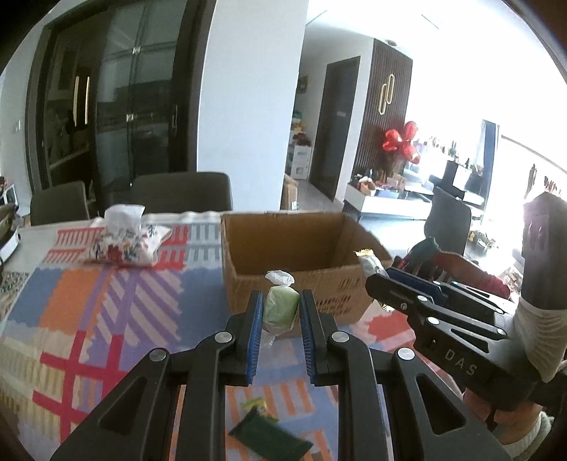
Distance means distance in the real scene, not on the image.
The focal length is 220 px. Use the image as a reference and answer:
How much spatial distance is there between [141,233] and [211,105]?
105.2cm

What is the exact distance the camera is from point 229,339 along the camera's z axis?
0.240ft

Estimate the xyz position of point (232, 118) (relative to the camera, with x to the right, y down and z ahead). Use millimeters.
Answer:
(-299, -759, 1177)

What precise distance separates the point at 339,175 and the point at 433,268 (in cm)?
242.3

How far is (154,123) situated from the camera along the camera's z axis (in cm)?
111.3

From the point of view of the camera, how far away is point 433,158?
258.6 cm

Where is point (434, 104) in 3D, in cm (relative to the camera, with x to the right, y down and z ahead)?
(223.4, -198.4, 208.7)

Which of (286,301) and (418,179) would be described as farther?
(418,179)

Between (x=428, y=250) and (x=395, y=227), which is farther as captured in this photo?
(x=395, y=227)

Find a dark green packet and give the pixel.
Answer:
[269, 438]

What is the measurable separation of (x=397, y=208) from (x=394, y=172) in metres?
0.467

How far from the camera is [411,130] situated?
2150mm

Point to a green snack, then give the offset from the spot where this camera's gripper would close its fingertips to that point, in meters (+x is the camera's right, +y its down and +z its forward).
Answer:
[281,309], offset (0.000, 0.003, -0.014)

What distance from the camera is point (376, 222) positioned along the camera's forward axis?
2.554 m

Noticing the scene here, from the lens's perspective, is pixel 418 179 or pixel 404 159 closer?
pixel 404 159

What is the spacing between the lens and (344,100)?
2476 millimetres

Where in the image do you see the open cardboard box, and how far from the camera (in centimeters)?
[301,245], 41.0 centimeters

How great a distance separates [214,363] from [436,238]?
65.00 inches

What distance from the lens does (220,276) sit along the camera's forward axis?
43.5cm

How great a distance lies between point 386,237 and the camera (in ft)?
7.462
